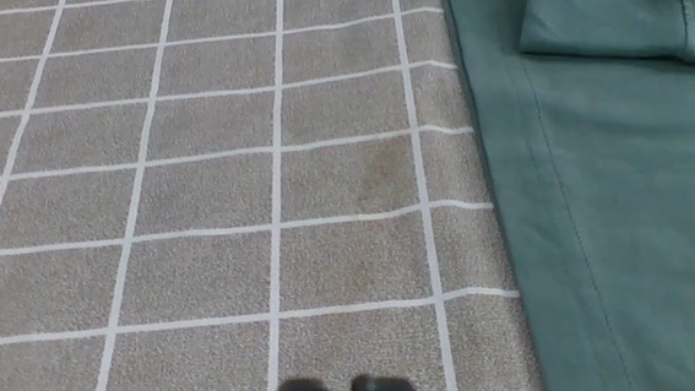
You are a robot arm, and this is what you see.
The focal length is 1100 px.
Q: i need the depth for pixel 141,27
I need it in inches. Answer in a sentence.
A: In camera coordinates, pixel 141,27 has a depth of 17.7 inches.
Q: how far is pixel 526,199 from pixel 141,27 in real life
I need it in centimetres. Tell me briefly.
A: Straight-line distance, pixel 141,27 to pixel 526,199: 18.9 centimetres.
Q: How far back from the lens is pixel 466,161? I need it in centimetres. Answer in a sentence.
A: Pixel 466,161 has a depth from the camera of 36.2 centimetres.
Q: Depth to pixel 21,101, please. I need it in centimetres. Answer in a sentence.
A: Measured from the camera, pixel 21,101 is 41.7 centimetres away.
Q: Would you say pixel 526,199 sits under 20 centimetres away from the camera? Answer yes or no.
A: No
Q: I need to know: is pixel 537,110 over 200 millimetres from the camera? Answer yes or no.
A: Yes
